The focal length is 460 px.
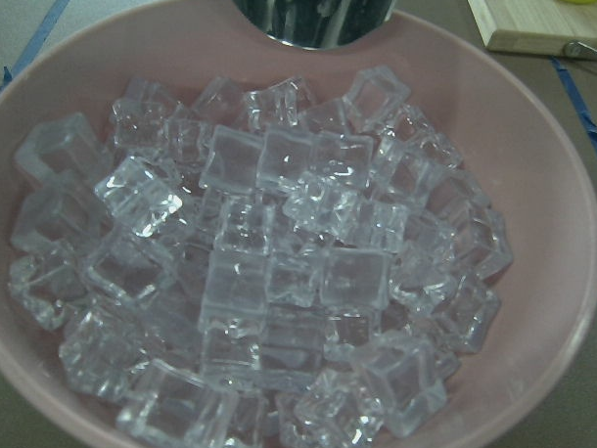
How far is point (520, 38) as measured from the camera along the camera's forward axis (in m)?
0.362

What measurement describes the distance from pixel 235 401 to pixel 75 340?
0.050 meters

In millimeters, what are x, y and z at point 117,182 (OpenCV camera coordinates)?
(-62, -14, 157)

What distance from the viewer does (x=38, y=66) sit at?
16.3 centimetres

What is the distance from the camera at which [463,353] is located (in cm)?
16.0

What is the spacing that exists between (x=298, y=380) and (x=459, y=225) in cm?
8.9

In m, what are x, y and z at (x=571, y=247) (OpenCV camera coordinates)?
(0.087, 0.008, 0.147)

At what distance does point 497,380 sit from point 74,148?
15.6cm

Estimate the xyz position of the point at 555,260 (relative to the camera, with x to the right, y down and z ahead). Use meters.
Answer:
(0.085, 0.012, 0.151)

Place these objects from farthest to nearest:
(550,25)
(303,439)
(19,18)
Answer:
(550,25) → (19,18) → (303,439)

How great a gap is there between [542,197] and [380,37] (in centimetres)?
9.8

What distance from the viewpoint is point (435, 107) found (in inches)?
8.05

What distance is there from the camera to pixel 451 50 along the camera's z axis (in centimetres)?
19.8

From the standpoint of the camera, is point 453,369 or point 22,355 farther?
point 453,369

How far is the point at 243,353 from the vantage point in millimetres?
147

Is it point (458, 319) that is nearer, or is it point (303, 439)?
point (303, 439)

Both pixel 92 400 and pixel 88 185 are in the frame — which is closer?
pixel 92 400

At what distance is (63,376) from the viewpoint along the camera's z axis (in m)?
0.120

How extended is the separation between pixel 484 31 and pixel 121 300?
35.6 cm

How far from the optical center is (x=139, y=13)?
0.189m

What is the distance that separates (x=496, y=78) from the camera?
7.38 inches

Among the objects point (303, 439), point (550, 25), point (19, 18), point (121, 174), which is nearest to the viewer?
point (303, 439)

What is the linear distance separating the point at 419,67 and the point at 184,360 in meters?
0.156
